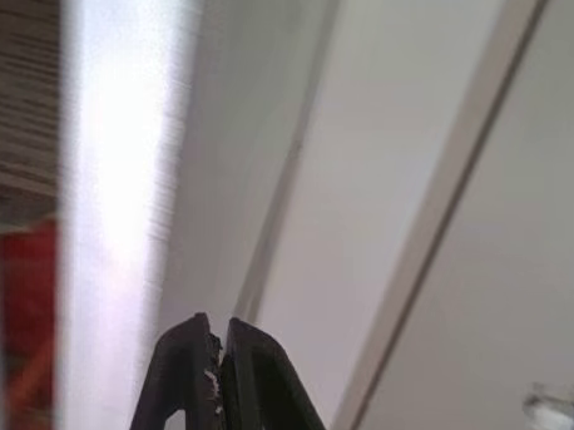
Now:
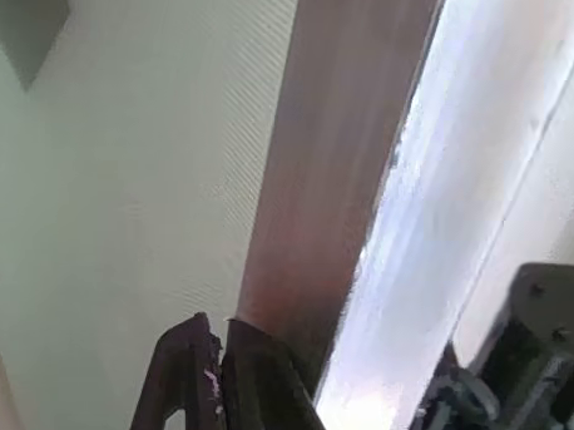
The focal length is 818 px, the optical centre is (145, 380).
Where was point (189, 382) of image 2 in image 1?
on the gripper
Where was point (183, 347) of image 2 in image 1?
on the gripper
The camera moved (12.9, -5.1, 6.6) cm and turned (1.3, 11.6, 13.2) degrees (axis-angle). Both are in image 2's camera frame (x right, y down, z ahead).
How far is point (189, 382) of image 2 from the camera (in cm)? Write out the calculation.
Same point in image 1: it moves with the camera, so can't triangulate
Depth ≈ 12.8 cm
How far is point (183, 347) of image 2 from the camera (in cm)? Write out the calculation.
Same point in image 1: it moves with the camera, so can't triangulate
Depth ≈ 13.5 cm
